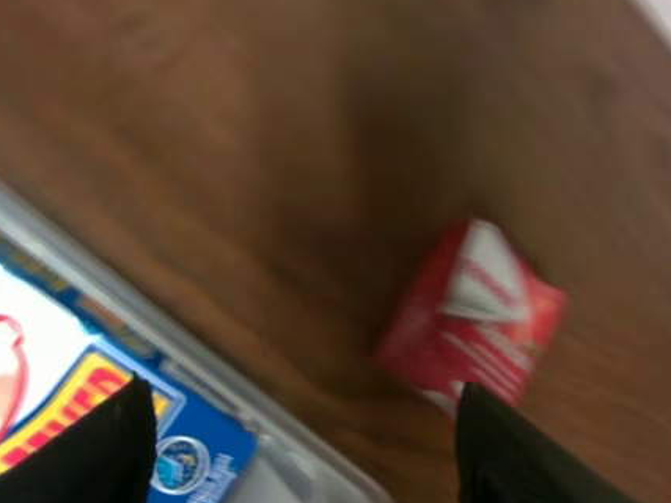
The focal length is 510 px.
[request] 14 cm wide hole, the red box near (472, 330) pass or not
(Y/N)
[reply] Y
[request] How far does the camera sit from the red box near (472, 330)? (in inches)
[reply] About 9.5 in
